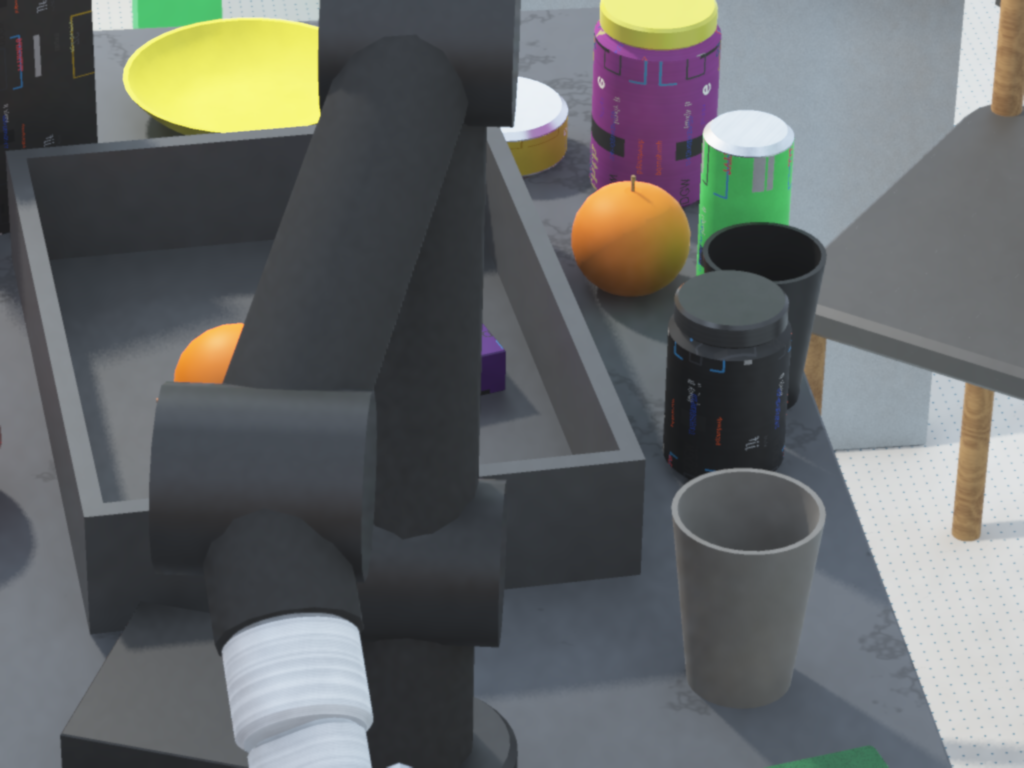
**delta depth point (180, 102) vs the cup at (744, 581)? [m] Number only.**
0.59

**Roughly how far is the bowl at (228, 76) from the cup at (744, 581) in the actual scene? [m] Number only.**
0.76

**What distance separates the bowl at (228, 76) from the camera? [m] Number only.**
2.61

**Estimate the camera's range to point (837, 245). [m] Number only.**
3.31

